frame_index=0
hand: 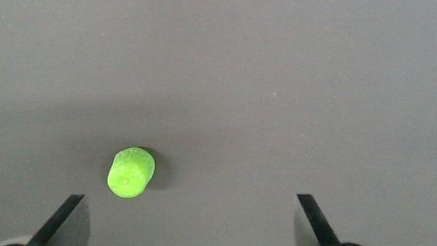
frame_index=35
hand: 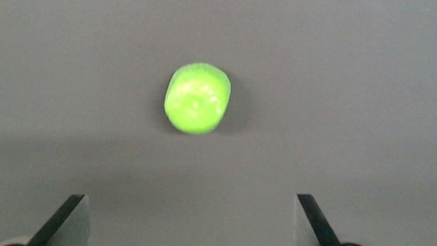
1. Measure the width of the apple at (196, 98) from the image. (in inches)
2.5
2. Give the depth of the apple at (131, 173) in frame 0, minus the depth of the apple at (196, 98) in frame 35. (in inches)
7.8
